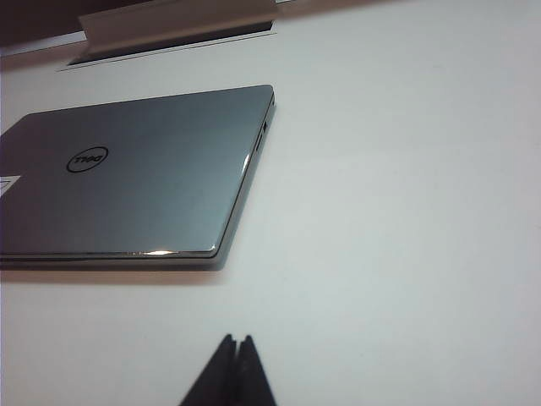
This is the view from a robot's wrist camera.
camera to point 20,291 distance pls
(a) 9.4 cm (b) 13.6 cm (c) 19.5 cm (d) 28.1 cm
d
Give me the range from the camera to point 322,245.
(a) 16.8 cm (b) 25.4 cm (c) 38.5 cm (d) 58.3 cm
b
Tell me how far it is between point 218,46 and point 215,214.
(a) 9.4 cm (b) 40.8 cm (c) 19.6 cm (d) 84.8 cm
b
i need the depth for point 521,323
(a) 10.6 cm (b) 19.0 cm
b
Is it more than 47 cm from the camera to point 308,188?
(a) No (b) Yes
a
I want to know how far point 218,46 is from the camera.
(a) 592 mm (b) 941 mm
a
